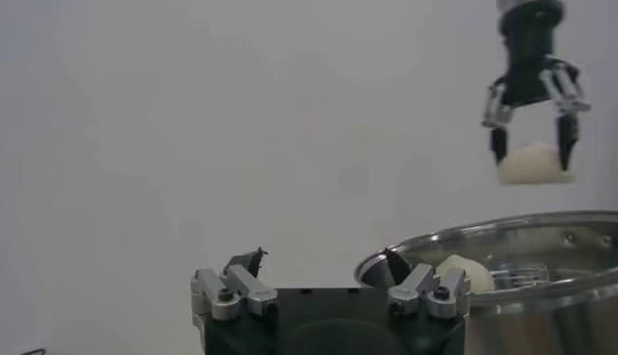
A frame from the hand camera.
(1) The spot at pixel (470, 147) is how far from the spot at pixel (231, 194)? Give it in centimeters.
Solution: My estimate is 50.4 cm.
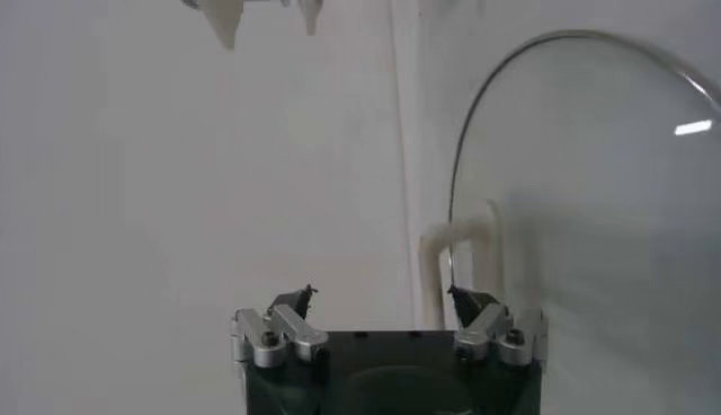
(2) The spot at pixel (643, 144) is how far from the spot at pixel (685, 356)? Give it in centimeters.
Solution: My estimate is 8.0 cm.
